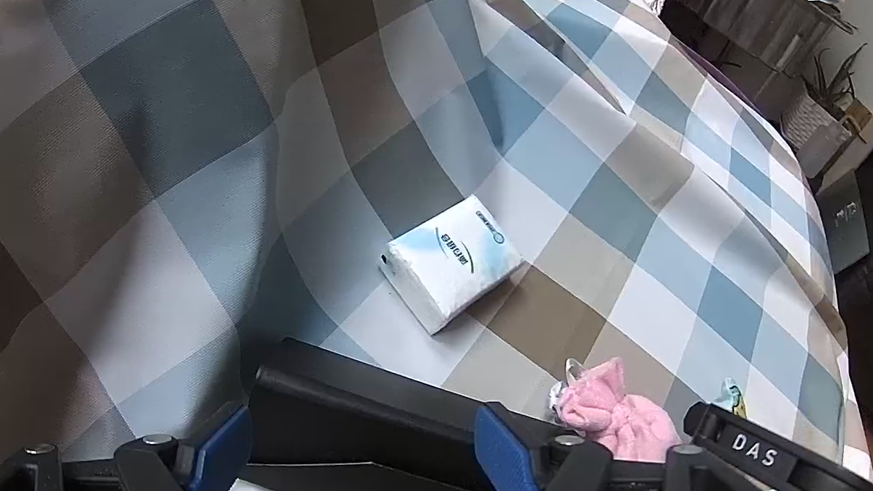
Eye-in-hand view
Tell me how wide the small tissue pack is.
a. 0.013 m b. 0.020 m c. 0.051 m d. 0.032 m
c.
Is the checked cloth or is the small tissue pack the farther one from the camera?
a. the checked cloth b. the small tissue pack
b.
